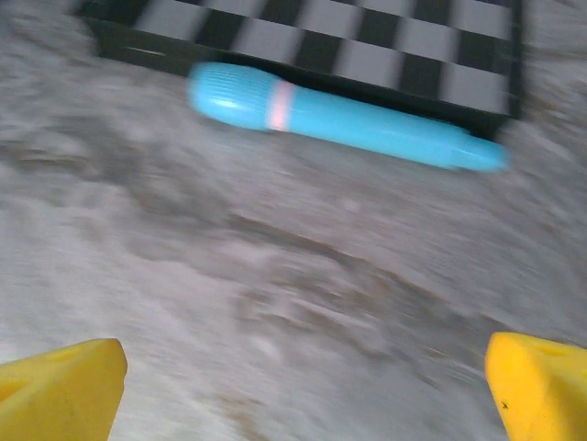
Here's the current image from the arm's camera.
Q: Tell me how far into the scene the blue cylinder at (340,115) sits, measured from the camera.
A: Roughly 25.9 cm.
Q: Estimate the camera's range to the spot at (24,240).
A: Roughly 25.0 cm.
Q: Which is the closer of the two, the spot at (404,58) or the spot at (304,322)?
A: The spot at (304,322).
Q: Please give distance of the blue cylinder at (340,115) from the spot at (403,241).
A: Roughly 10.1 cm.
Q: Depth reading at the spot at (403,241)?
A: Roughly 25.9 cm.
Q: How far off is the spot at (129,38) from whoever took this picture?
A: Roughly 28.7 cm.
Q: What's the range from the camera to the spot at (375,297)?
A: Roughly 24.2 cm.
